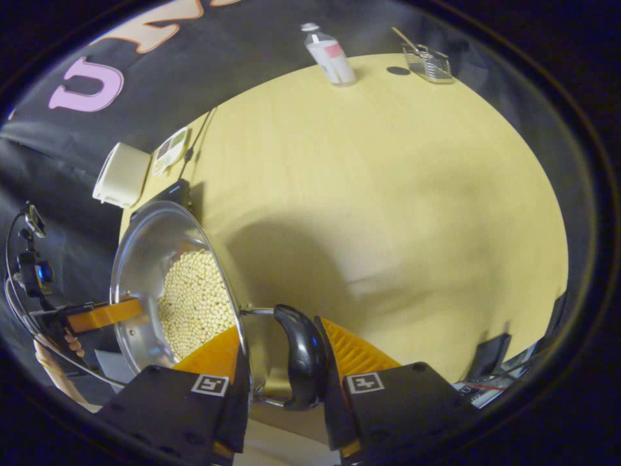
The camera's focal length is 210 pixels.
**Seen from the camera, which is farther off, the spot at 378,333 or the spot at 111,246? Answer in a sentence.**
In this photo, of the spot at 378,333 and the spot at 111,246, the more distant one is the spot at 111,246.

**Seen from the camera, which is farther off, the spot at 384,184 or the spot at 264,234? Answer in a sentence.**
In this photo, of the spot at 384,184 and the spot at 264,234, the more distant one is the spot at 264,234.

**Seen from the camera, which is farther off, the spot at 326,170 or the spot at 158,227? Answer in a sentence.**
In this photo, of the spot at 326,170 and the spot at 158,227, the more distant one is the spot at 326,170.

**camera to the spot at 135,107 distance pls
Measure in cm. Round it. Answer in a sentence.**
The camera is separated from the spot at 135,107 by 32 cm.

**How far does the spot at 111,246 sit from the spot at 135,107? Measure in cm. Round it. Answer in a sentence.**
The actual distance between the spot at 135,107 and the spot at 111,246 is close to 63 cm.

